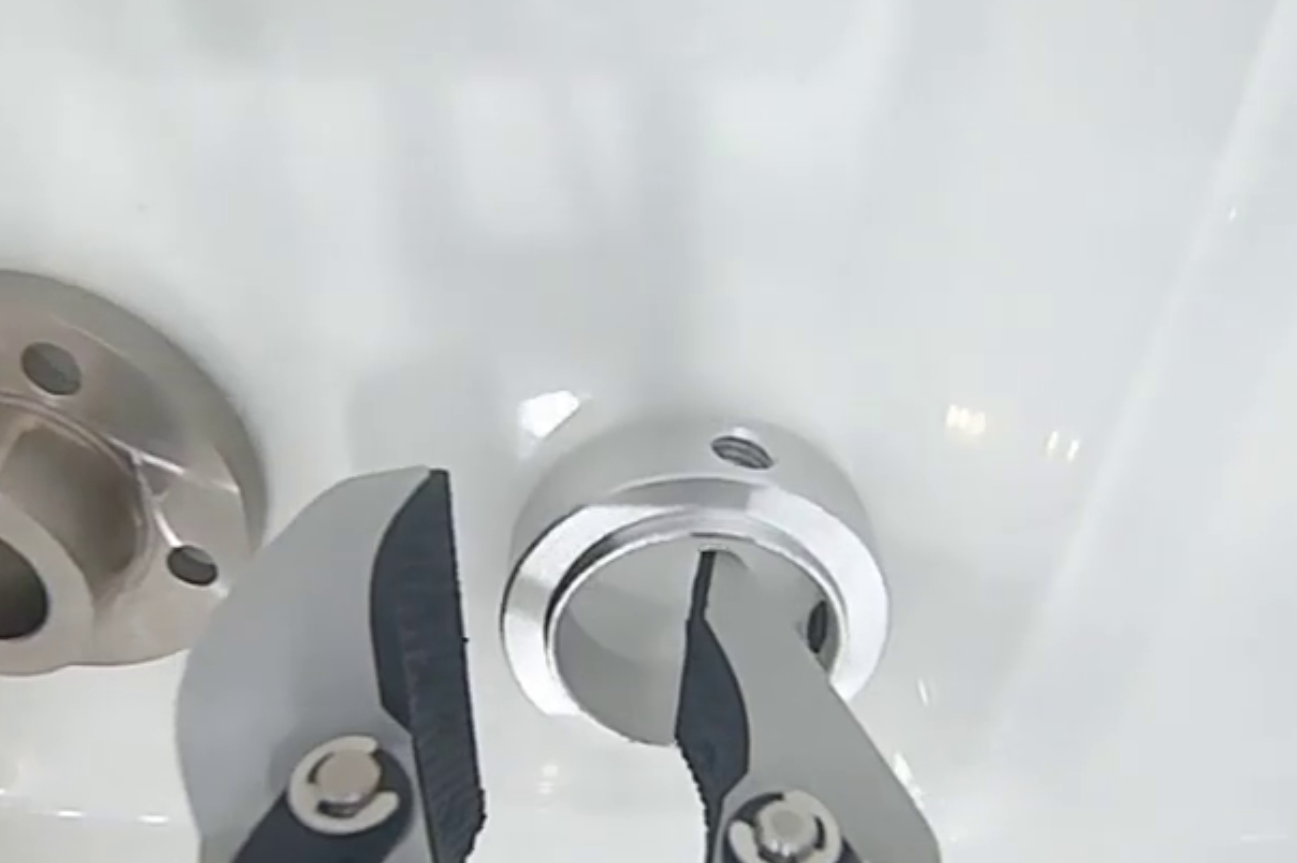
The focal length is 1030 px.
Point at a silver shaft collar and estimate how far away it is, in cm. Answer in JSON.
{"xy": [692, 456], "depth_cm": 12.1}
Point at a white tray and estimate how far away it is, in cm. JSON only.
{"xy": [1164, 80], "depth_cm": 10.1}
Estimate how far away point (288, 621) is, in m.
0.10
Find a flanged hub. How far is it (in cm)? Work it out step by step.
Pixel: (28, 496)
Edge pixels: (8, 272), (61, 668)
Size in pixels = sqrt((61 - 8)**2 + (668 - 272)**2) = 400 px
Real size ~ 4.6 cm
Distance = focal length * real size / size in pixels = 1030 * 4.6 / 400 = 11.8 cm
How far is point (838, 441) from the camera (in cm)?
12.7
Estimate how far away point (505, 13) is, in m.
0.10
